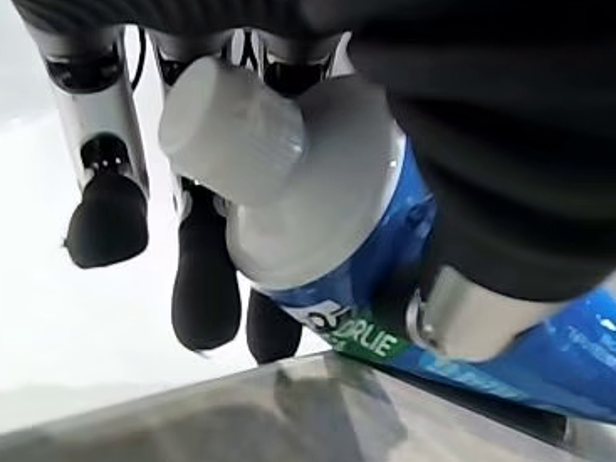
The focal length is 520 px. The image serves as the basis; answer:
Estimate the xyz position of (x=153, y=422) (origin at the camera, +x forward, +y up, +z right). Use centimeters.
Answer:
(9.0, -3.4, -2.8)

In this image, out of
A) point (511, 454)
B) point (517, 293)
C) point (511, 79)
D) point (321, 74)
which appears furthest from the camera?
point (511, 454)

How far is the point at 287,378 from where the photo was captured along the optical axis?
125mm

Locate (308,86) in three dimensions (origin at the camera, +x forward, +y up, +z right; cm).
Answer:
(11.7, 3.1, -0.1)

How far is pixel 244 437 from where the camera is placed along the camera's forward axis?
0.099m

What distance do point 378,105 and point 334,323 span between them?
0.054 m

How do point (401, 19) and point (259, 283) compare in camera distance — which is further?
point (259, 283)

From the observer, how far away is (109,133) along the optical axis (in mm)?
121

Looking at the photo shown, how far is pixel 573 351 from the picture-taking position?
0.575 ft

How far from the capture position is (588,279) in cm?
8.8

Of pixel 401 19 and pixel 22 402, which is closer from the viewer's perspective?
pixel 401 19

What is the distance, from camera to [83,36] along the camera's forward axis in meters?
0.099

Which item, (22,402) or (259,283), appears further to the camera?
(22,402)

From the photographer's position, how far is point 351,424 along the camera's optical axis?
4.92 inches

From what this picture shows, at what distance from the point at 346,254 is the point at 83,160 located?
0.065 m

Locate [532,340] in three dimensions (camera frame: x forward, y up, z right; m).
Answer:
(0.169, -0.034, 0.069)

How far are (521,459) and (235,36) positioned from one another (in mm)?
140

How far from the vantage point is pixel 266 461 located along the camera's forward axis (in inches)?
3.83

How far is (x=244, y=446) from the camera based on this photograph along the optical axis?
0.319ft

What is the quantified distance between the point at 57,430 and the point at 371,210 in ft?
0.230

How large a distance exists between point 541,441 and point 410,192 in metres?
0.110

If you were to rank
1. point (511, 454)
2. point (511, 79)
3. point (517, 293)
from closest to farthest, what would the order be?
point (511, 79)
point (517, 293)
point (511, 454)
